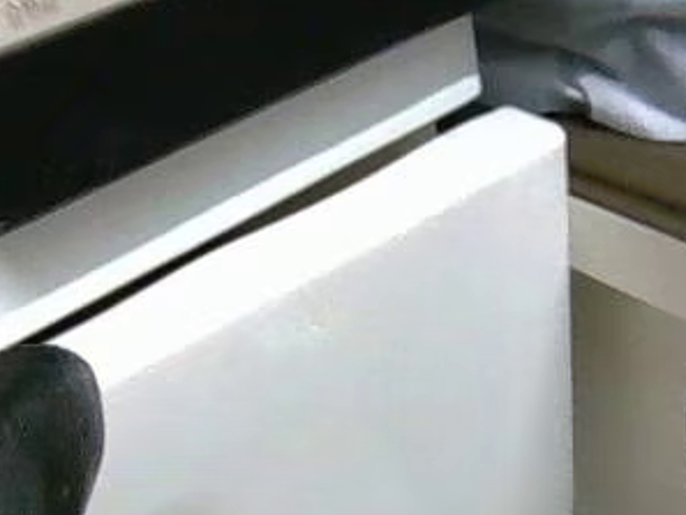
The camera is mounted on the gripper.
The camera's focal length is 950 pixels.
need distance the spot at column 54, row 10 to the spot at column 412, row 329
(1) 32 centimeters
(2) 11 centimeters
(3) 19 centimeters
(4) 54 centimeters
(2)
the depth at the spot at column 490, row 375?
(1) 26 centimeters
(2) 41 centimeters
(1)
Estimate the camera's range to the spot at column 54, row 10.
(1) 17 centimeters
(2) 9 centimeters
(1)
is the spot at column 132, row 222 closer than 9 centimeters to the camera
(1) Yes
(2) No
(2)
For this image, determine the depth of the spot at column 654, row 146.
(1) 29 centimeters
(2) 16 centimeters
(1)
So how much further back is the spot at column 599, row 222 than the spot at column 340, row 282, then?
(1) 5 centimeters
(2) 8 centimeters
(3) 3 centimeters
(4) 15 centimeters
(1)
distance camera the spot at column 412, row 329
(1) 11 centimeters
(2) 24 centimeters
(2)
In the actual world, the spot at column 132, row 222 is how far from the spot at column 599, row 222?
(1) 13 centimeters
(2) 19 centimeters
(3) 9 centimeters
(1)
